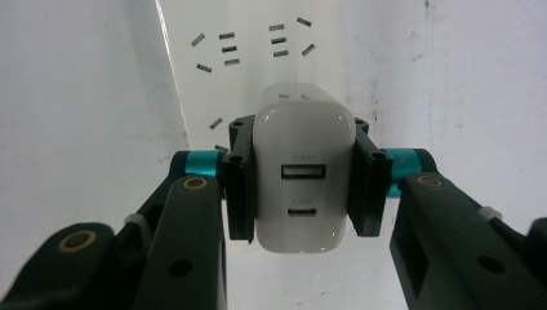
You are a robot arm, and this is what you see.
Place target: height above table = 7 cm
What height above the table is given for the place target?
The place target is 7 cm above the table.
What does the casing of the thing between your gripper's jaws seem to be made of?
Glossy plastic
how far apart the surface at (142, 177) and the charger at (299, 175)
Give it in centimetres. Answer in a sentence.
As the crow flies, the surface at (142, 177) to the charger at (299, 175) is 12.7 cm.
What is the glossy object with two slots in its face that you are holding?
A USB charger
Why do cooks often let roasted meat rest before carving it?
Resting helps the meat keep its juices when it is cut.
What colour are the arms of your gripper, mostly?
Black
